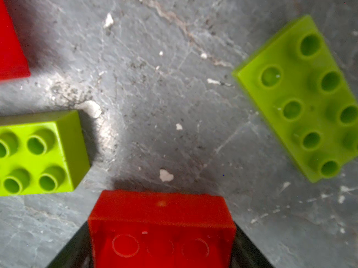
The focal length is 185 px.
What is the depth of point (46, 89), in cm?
9.0
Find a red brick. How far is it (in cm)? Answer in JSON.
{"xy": [161, 246], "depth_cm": 8.2}
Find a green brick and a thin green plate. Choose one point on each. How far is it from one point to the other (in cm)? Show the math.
Green brick: pixel (1, 158), depth ~ 7.5 cm
Thin green plate: pixel (308, 101), depth ~ 7.8 cm
Gap across the image ~ 13.0 cm
Depth gap = 7.8 - 7.5 = 0.3 cm
Distance = sqrt(gap across the image**2 + depth gap**2) = sqrt(13.0**2 + 0.3**2) = 13.0 cm
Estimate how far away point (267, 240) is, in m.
0.111
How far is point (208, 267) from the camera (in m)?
0.082
